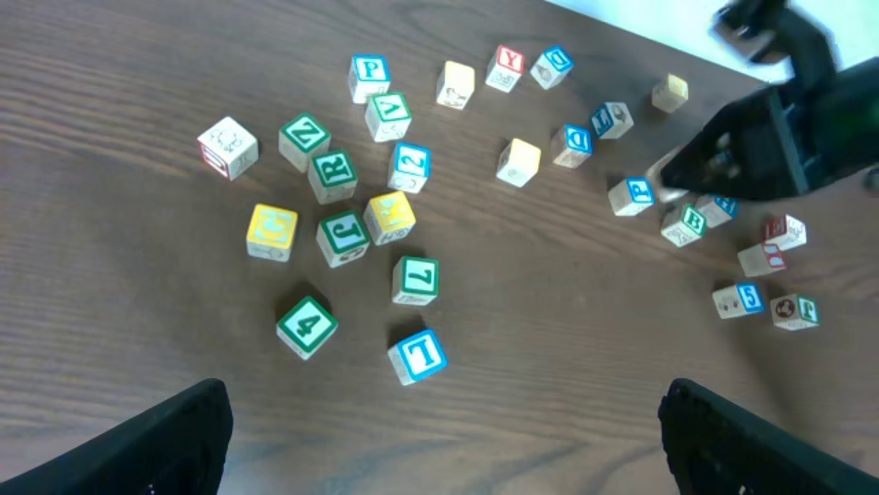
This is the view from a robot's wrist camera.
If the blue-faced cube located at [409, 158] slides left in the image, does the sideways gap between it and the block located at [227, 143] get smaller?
yes
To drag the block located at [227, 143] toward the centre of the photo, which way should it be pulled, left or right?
right
